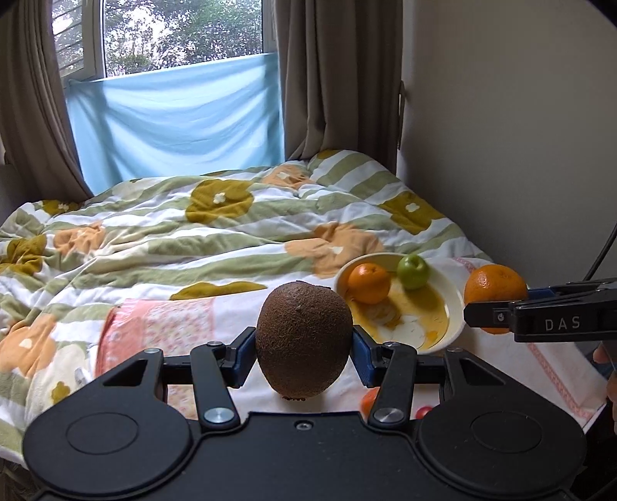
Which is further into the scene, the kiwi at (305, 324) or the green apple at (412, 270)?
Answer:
That's the green apple.
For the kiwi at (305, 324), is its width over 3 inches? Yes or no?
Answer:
no
